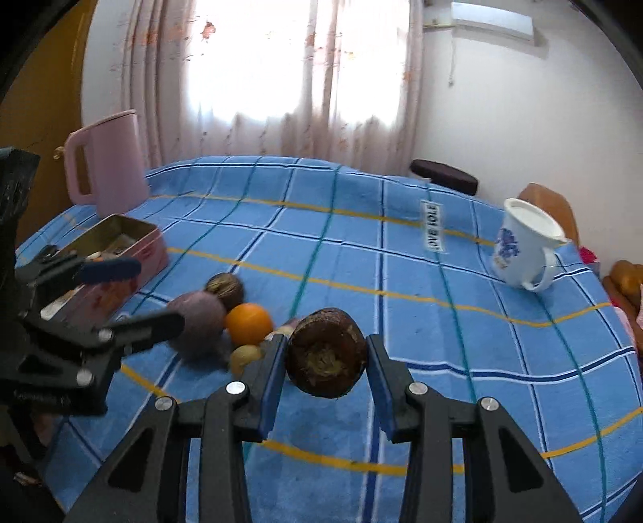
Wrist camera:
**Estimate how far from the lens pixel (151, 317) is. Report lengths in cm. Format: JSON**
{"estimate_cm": 10.0}

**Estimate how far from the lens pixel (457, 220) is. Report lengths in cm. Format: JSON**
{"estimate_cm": 33.4}

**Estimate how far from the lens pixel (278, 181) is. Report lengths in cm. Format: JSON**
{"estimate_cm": 39.0}

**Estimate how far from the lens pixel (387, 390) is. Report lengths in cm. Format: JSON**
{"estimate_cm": 7.7}

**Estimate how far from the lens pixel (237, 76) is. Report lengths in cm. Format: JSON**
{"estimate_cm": 84.3}

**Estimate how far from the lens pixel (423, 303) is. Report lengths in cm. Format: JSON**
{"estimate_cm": 22.6}

